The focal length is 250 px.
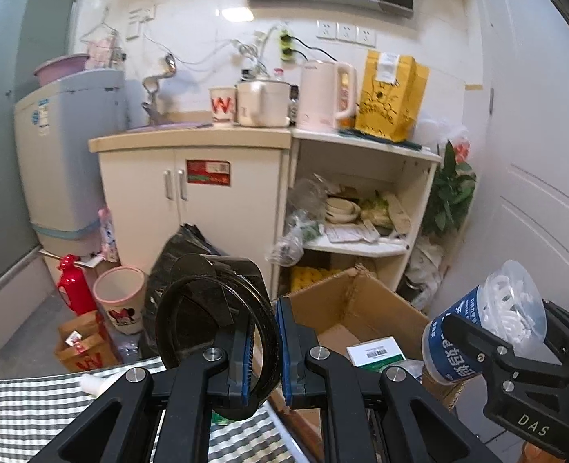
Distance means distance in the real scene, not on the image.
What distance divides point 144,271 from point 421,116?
1.350 metres

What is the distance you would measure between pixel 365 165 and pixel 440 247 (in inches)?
20.47

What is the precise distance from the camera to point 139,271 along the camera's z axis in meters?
0.936

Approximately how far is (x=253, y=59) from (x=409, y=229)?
2.951 ft

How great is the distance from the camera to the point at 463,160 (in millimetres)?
868

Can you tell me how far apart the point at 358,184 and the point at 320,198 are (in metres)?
0.311

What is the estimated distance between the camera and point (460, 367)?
0.360ft

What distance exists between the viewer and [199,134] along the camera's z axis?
663mm

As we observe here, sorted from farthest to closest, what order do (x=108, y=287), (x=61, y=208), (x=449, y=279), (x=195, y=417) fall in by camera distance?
(x=449, y=279) > (x=108, y=287) > (x=61, y=208) > (x=195, y=417)

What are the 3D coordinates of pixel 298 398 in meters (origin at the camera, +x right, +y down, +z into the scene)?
(0.005, 0.050, 0.064)

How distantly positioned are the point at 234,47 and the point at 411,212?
3.277 ft

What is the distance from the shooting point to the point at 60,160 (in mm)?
628

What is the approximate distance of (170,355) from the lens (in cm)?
10.6

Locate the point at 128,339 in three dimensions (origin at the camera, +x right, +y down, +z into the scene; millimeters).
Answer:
(-654, 454, 843)

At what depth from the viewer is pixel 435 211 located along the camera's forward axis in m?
0.838

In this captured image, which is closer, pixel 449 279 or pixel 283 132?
pixel 283 132

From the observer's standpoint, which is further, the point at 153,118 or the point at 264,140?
the point at 153,118

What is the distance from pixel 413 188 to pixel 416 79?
0.403 meters

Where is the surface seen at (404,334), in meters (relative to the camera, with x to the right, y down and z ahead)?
(0.208, 0.171, 0.370)

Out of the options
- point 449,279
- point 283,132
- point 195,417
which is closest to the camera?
point 195,417

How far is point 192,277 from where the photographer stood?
96 millimetres

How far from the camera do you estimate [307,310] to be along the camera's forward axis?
15.69 inches

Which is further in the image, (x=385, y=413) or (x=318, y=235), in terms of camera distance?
(x=318, y=235)
